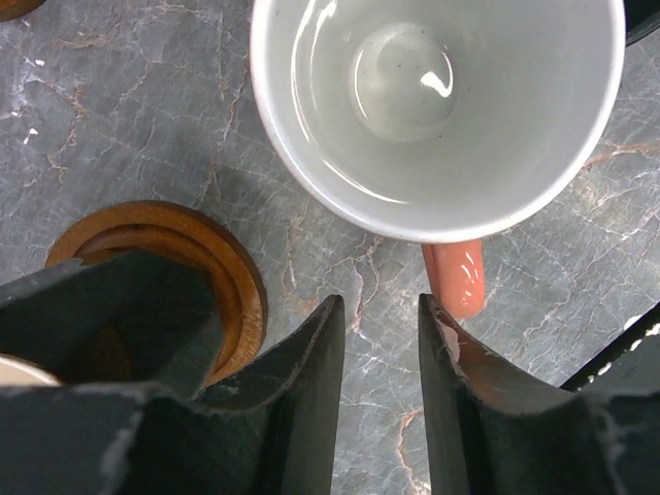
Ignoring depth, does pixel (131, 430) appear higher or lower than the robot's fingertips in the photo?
lower
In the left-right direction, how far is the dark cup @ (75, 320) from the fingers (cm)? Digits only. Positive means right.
-8.7
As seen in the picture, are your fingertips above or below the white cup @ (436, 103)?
below
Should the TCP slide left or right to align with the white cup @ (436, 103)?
right
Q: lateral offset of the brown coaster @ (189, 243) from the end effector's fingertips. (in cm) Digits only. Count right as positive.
-9.1
